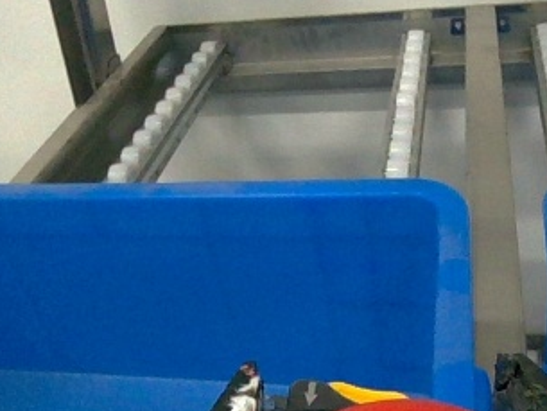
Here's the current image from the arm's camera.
Q: Point column 307, row 49 to point column 230, row 128, how far?
[A] 31 centimetres
[B] 17 centimetres
[C] 9 centimetres
A: B
Q: How far into the scene is point column 230, row 128, counting from the camera?
[A] 34 centimetres
[B] 107 centimetres
[C] 60 centimetres
A: B
Q: Is it the case that point column 262, row 119 lies farther from the camera than point column 305, row 219?
[A] No
[B] Yes
A: B
Q: Give me the range from the camera to point column 45, row 406.
[A] 72 centimetres
[B] 49 centimetres
A: B
Q: Depth reading at point column 38, row 410?
[A] 49 centimetres
[B] 78 centimetres
[C] 19 centimetres
[D] 31 centimetres
A: A
